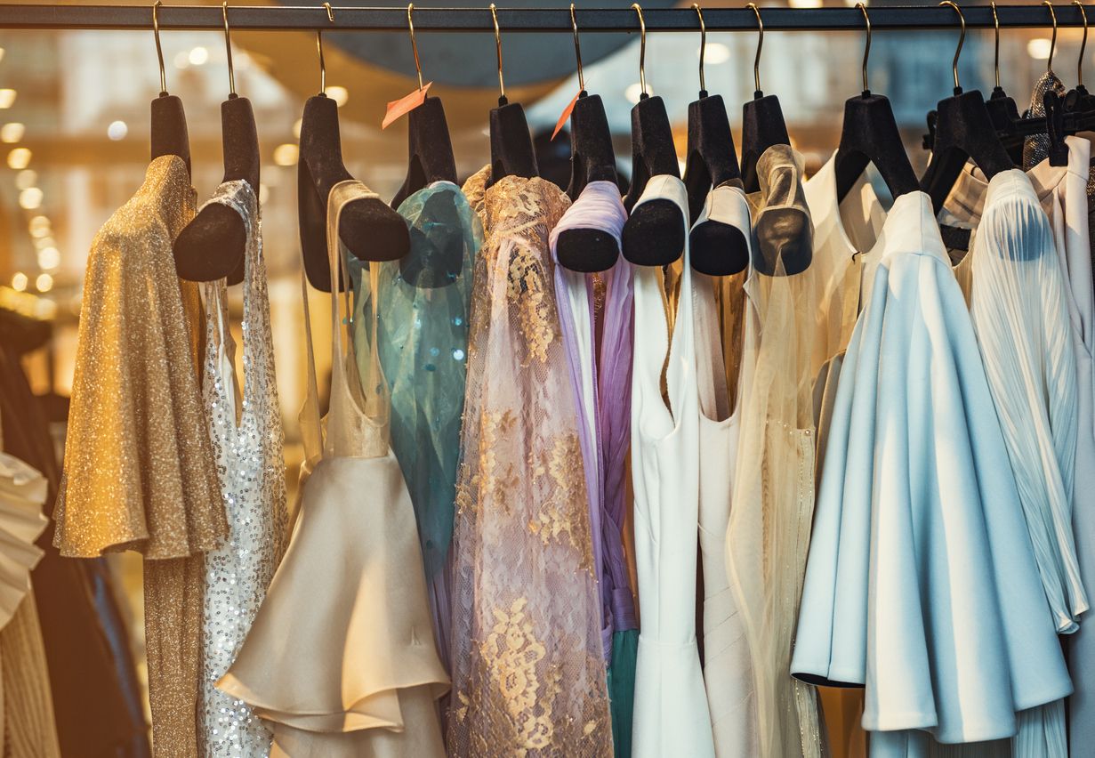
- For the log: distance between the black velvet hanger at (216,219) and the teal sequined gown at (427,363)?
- 0.24 m
